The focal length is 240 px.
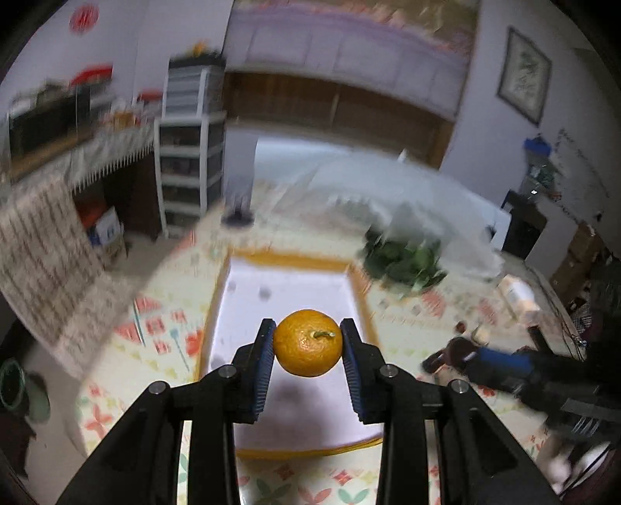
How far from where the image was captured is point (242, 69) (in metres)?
1.07

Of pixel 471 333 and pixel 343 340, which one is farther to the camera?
pixel 471 333

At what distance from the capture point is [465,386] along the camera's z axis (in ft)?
0.21

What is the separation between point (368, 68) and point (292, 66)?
446 millimetres

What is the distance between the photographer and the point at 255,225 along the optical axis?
54.4 centimetres

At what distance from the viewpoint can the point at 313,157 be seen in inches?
36.23

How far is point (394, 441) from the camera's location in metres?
0.05

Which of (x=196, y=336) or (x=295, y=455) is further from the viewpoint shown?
(x=196, y=336)

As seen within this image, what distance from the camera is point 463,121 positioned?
109.4 centimetres

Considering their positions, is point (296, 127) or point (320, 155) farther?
point (296, 127)

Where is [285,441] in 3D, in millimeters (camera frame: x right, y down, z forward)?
(-26, 203, 216)

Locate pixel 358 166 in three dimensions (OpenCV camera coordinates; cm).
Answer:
(13.0, -25.2, 57.6)

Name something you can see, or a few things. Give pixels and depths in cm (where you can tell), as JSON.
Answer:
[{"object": "white mesh cover", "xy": [391, 186]}, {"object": "yellow-rimmed white tray", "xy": [286, 295], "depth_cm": 39.4}, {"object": "orange tangerine", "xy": [308, 343], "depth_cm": 10.4}]

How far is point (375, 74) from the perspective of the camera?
1027 millimetres

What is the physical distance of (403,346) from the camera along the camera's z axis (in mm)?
356

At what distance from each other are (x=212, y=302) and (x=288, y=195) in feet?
1.11

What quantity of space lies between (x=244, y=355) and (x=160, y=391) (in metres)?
0.04

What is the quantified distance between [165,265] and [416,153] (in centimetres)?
162.8
